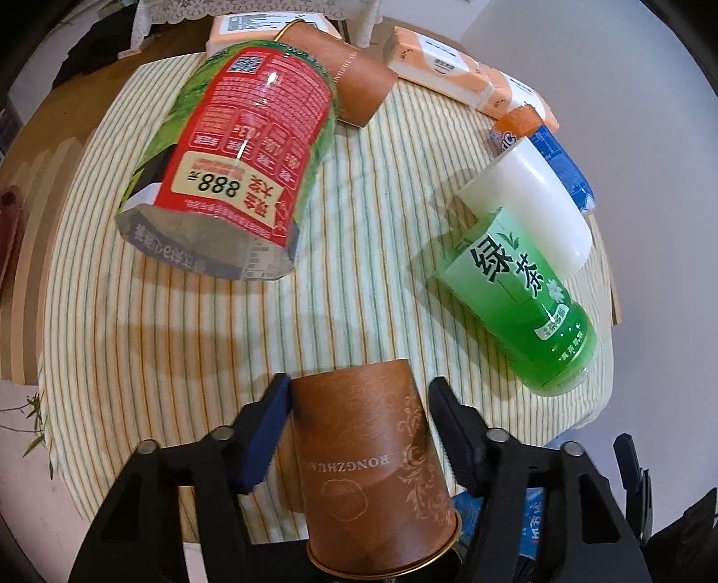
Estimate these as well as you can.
distance camera the white cup located at (x=530, y=202) -> 141 mm
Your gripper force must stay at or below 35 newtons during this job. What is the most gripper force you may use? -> I may use at most 35 newtons of gripper force.
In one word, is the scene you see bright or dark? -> Bright
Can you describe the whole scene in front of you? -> I'm looking at a table covered with a striped cloth, with my gripper around a brown cup at the near edge. On the table are a green tea bottle, a white cylindrical object, a large container with a red label, another brown cup and some orange and white packets. A plain pale surface is visible on the right.
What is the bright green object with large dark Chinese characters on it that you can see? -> A green tea bottle
How far back from the spot at pixel (x=453, y=282) is the spot at pixel (x=398, y=243) along the optical axis? -> 29 mm
The brown paper cup located at (x=373, y=467) and the green tea bottle located at (x=521, y=310): which one is nearer to the camera? -> the brown paper cup
